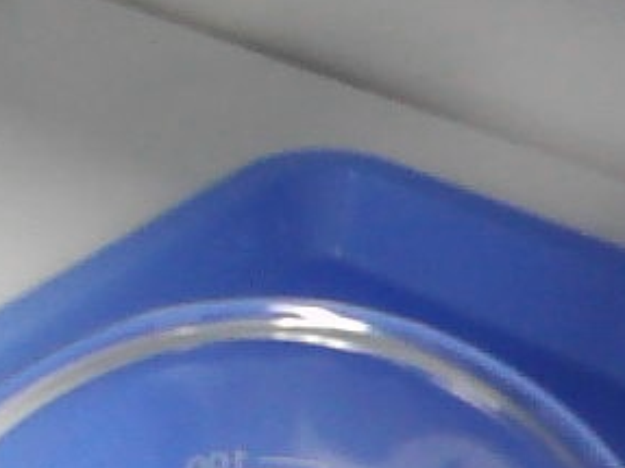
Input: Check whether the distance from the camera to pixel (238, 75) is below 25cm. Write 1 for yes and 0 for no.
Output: 0
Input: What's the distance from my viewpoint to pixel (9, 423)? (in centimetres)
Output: approx. 9.6cm
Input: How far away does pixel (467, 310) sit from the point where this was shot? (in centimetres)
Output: approx. 35.4cm
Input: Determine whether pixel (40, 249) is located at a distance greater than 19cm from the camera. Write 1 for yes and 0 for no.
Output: 1
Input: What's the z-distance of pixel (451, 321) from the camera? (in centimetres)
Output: approx. 34.9cm
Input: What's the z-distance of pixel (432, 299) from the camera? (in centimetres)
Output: approx. 35.9cm
